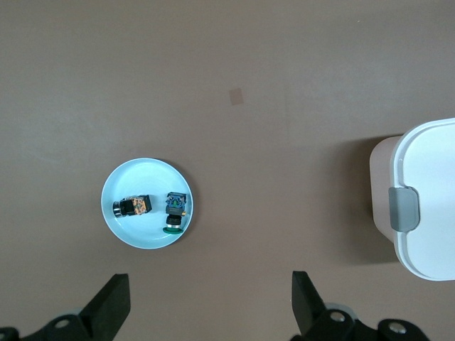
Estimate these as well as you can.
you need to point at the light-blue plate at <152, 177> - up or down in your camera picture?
Up, toward the light-blue plate at <152, 177>.
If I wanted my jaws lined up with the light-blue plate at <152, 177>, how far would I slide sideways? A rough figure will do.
Estimate: 15 centimetres to the left.
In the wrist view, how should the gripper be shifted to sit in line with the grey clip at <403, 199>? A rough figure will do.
I'd say 26 centimetres to the right and 1 centimetre up.
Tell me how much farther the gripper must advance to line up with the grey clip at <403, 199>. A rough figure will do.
Around 22 centimetres to go.
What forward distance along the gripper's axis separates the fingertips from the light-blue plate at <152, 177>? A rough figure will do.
Around 39 centimetres forward.
